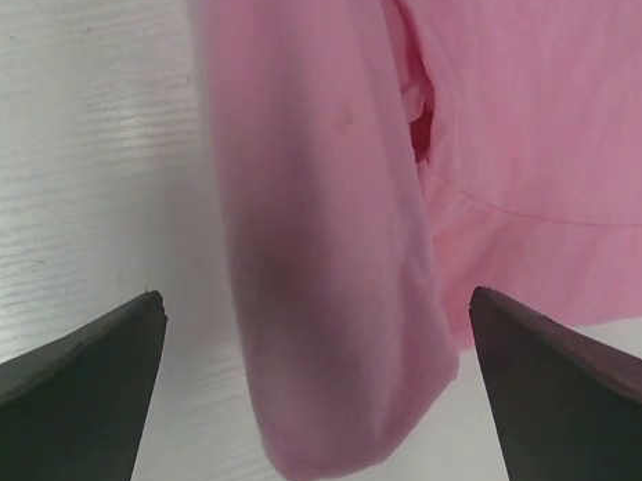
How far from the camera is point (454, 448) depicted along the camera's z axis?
0.232 meters

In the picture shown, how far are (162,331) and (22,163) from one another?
0.265 feet

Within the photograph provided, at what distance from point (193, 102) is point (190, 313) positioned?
0.250ft

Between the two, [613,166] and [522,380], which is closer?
[522,380]

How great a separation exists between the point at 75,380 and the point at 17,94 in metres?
0.121

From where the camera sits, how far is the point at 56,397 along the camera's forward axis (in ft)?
0.291

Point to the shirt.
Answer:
(320, 249)

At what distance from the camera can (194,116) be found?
19.0 cm

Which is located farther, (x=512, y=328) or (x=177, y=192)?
(x=177, y=192)

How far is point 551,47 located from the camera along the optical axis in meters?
0.213

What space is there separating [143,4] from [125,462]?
14.5cm

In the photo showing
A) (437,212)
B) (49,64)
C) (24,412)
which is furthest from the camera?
(437,212)

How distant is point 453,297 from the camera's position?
215 mm

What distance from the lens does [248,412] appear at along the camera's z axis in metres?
0.206

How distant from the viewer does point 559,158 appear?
0.720ft

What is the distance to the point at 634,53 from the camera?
0.740 feet

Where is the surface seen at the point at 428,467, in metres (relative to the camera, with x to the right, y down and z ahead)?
(0.046, 0.098, 0.229)

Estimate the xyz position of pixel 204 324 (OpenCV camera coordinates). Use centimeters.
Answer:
(-4.4, 3.1, 19.9)
